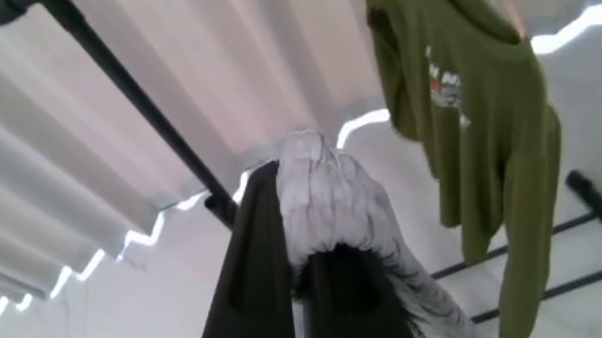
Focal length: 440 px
Prompt: Between the point at (x=150, y=172) and the point at (x=77, y=102), which is nearer the lens?
Response: point at (x=77, y=102)

Prompt: What's the z-distance of the point at (x=581, y=14) from the camera in feet? A rough figure will do.
Response: 5

Prompt: Would the point at (x=29, y=211) be more than 2 feet from the camera in this shot?
Response: Yes

Prompt: Would you say the point at (x=6, y=96) or the point at (x=85, y=164) is farther from the camera?
Response: point at (x=85, y=164)

Prompt: Checking: how far is the point at (x=100, y=96) from my camera right now in feet? A rough figure will do.
Response: 4

Prompt: What is the distance between the point at (x=29, y=211) and the point at (x=85, y=164), measured point to point in feet? A rough figure will do.
Response: 1

